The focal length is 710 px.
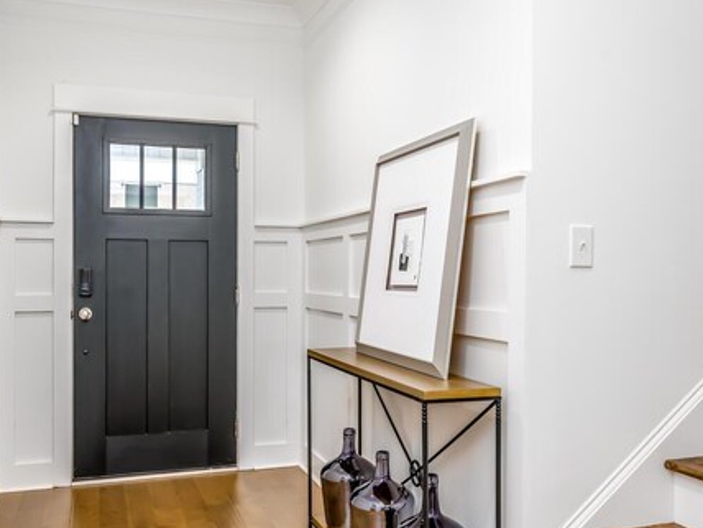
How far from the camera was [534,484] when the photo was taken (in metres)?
1.94

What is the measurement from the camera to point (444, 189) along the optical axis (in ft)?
7.50

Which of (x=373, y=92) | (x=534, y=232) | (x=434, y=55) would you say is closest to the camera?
(x=534, y=232)

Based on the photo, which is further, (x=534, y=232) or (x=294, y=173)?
(x=294, y=173)

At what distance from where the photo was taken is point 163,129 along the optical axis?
12.8ft

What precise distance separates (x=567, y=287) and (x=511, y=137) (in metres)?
0.46

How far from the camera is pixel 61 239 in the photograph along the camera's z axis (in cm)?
372

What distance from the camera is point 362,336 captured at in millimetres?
2770

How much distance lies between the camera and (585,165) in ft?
6.53

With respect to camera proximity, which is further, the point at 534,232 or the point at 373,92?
the point at 373,92

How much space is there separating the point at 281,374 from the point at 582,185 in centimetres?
250

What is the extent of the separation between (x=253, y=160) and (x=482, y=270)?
2.18m

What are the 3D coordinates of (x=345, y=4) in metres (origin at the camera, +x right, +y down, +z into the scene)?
(-0.03, -1.25, 3.44)

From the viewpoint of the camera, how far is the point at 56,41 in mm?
3746

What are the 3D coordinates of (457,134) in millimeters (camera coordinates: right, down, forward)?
(335, -410, 2253)

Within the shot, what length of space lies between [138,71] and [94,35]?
28 centimetres

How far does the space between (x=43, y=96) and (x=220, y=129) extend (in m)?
0.92

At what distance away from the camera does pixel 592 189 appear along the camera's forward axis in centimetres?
200

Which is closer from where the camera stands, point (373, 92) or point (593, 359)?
point (593, 359)

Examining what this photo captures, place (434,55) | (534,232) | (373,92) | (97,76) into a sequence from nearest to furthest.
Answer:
(534,232)
(434,55)
(373,92)
(97,76)

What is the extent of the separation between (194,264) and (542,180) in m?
2.43

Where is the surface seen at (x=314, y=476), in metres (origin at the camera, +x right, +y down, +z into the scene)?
(-0.20, 1.13, 3.77)

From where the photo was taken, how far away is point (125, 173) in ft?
12.6
